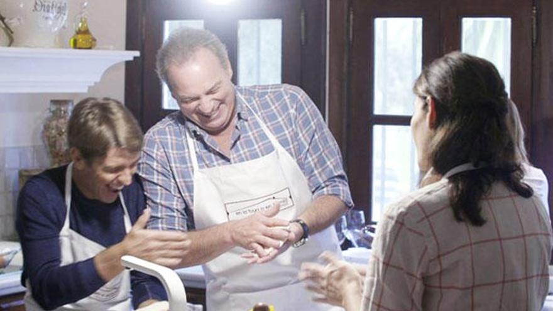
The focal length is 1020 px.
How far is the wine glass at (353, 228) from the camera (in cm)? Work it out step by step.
Edge pixels: (357, 209), (354, 246)
Physical size ≈ 14.7 cm
Size in pixels = √((357 − 354)² + (246 − 209)²) = 37 px
Depth = focal length × physical size ÷ size in pixels = 1020 × 14.7 ÷ 37 = 405.2 cm
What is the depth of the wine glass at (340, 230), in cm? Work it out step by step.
Edge pixels: (340, 217), (342, 244)
Physical size ≈ 10.4 cm
Size in pixels = √((342 − 340)² + (244 − 217)²) = 27 px
Depth = focal length × physical size ÷ size in pixels = 1020 × 10.4 ÷ 27 = 392.9 cm
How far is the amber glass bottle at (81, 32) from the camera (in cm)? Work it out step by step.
Edge pixels: (83, 15), (83, 49)
Physical size ≈ 13.8 cm
Size in pixels = 49 − 15 = 34 px
Depth = focal length × physical size ÷ size in pixels = 1020 × 13.8 ÷ 34 = 414.0 cm
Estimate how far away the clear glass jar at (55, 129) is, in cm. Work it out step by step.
Edge pixels: (59, 99), (54, 167)
Physical size ≈ 28.7 cm
Size in pixels = √((59 − 54)² + (167 − 99)²) = 68 px
Depth = focal length × physical size ÷ size in pixels = 1020 × 28.7 ÷ 68 = 430.5 cm
